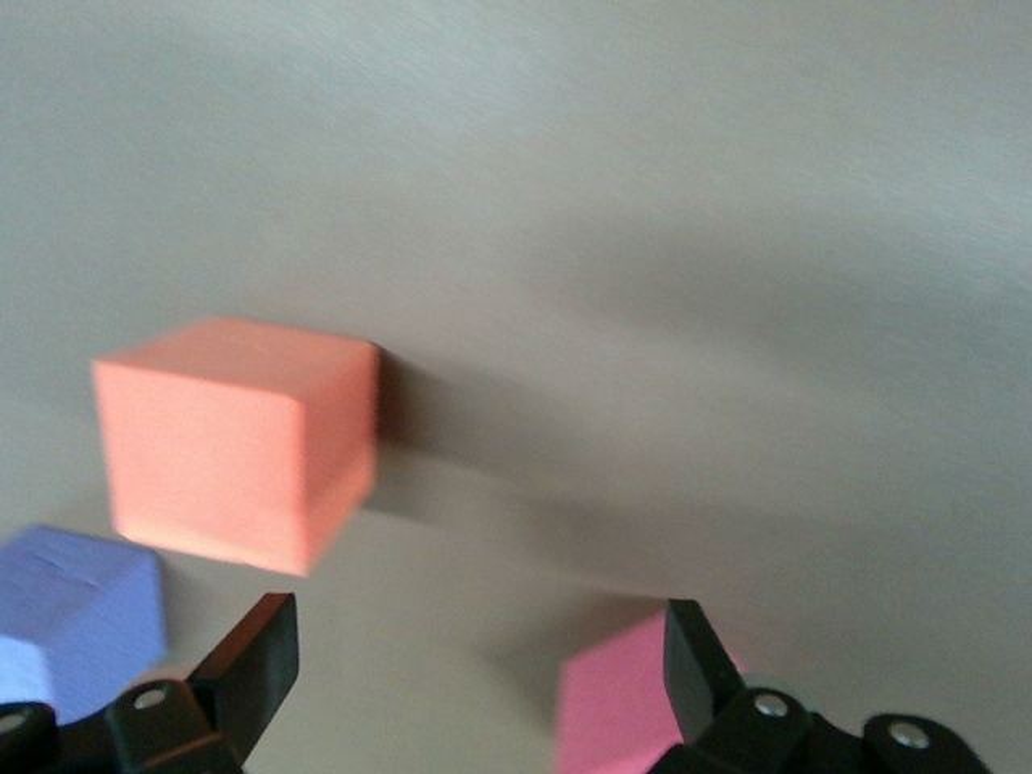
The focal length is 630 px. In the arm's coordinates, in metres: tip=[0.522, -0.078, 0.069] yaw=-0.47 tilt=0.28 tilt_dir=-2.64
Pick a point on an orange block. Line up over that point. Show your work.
Orange block: pixel (236, 436)
Going straight down, the gripper lands at: (525, 496)
Gap right in the image: about -0.073 m
Gap up in the image: about 0.046 m
Image right, in the arm's axes = (cos(yaw), sin(yaw)) = (cos(-0.47), sin(-0.47)) = (0.892, -0.453)
Image up, in the arm's axes = (-sin(yaw), cos(yaw)) = (0.453, 0.892)
Move = gap right * image right + gap up * image up = -0.073 * (0.892, -0.453) + 0.046 * (0.453, 0.892) = (-0.044, 0.074) m
New position = tip + move = (0.522, -0.078) + (-0.044, 0.074) = (0.478, -0.004) m
Distance to move = sqrt((-0.044)^2 + 0.074^2) = 0.086 m
Lined up before the move (within 0.02 m)? 0.086 >= 0.02, so no
